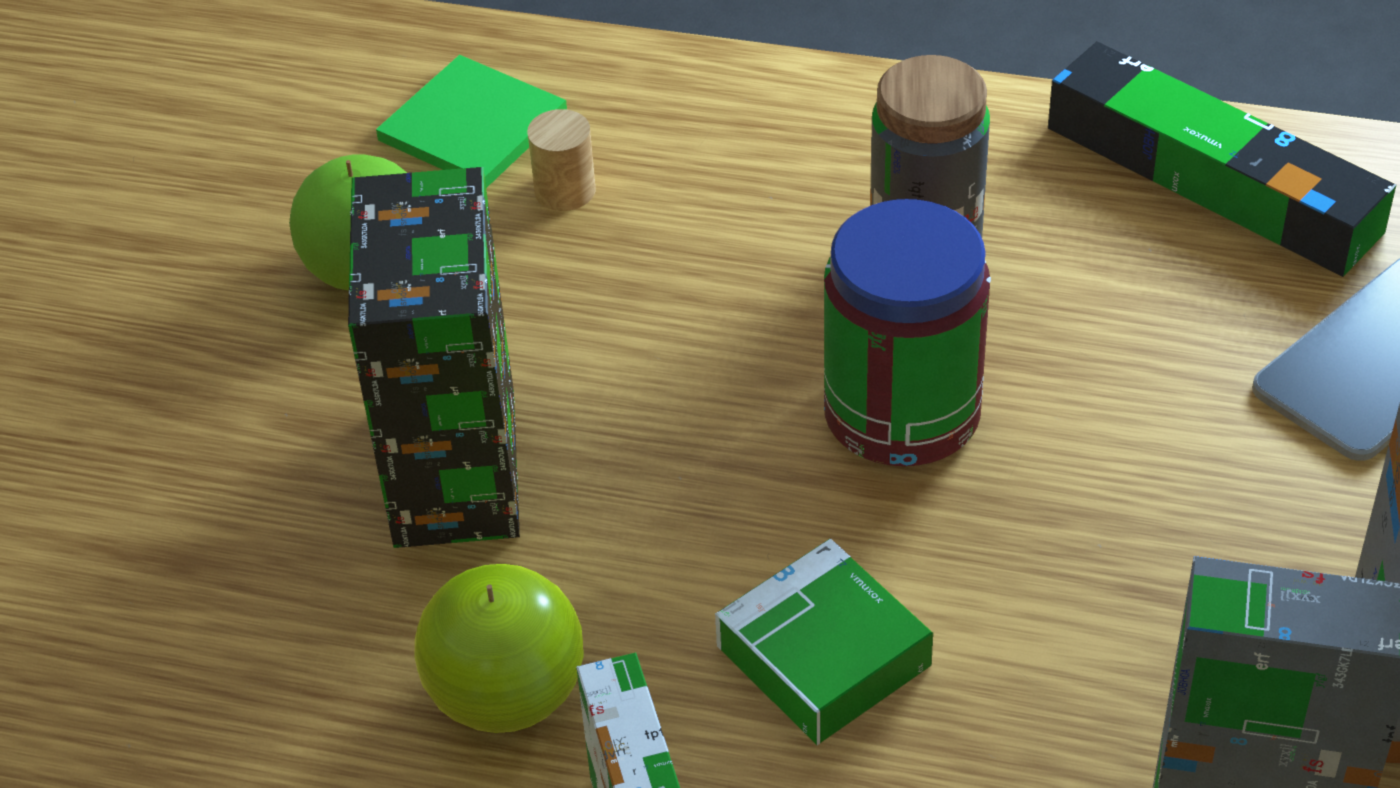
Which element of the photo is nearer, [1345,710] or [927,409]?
[1345,710]

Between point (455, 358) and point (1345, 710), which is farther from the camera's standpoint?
point (455, 358)

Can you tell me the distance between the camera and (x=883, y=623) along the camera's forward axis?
1.16 metres

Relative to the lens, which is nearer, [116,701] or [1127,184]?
[116,701]

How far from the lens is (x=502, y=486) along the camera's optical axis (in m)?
1.21

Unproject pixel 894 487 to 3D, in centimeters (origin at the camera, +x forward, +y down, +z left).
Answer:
(125.8, 4.8, -10.0)

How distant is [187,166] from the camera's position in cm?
144.5

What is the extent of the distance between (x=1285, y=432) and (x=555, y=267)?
409 mm

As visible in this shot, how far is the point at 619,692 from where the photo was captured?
1.07 m

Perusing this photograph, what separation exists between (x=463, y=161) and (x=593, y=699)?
1.506 feet

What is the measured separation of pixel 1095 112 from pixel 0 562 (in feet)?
2.14

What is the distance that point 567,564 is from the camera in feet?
4.04

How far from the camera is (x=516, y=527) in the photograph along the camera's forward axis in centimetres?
123.8

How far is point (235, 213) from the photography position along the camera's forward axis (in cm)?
141.6

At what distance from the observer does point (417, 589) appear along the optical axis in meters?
1.22

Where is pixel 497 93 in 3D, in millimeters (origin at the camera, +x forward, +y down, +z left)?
(1466, -180, 121)

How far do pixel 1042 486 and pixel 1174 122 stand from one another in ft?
0.84
